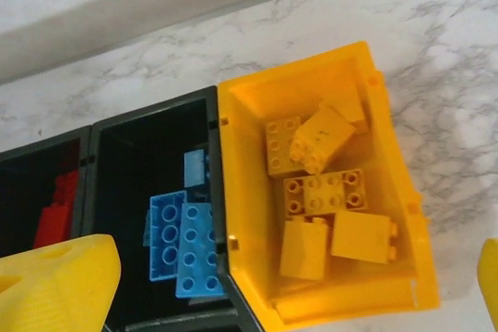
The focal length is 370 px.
Q: If a curtain were drawn across the photo starting from the right edge, would the small yellow studded plastic brick @ <363, 237> be hidden before the centre is?
A: yes
Q: Is it wrong to say that the small yellow studded plastic brick @ <363, 237> sits right of the small blue brick @ <164, 205> from the camera's point of view?
A: no
Q: If you kept only the pixel columns with index above width / 2, would the small blue brick @ <164, 205> still be visible?
A: no
Q: If you pull the yellow bin @ <357, 288> toward the centre of the photo, on which side of it are you, left or right?
A: left
Q: Suppose the yellow bin @ <357, 288> gets flicked horizontally so it leaves the picture as soon as possible. Does it go right or left?
A: right
